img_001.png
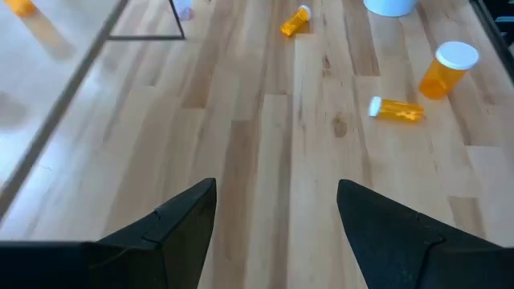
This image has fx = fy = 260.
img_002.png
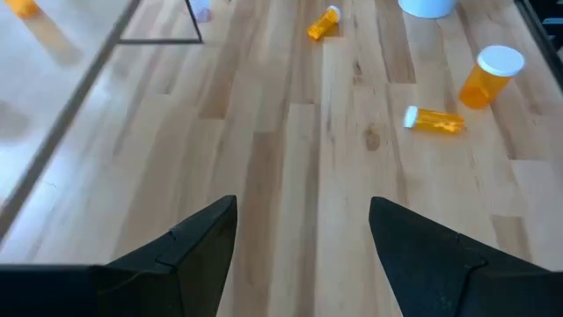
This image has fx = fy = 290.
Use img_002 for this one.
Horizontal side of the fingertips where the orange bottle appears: right
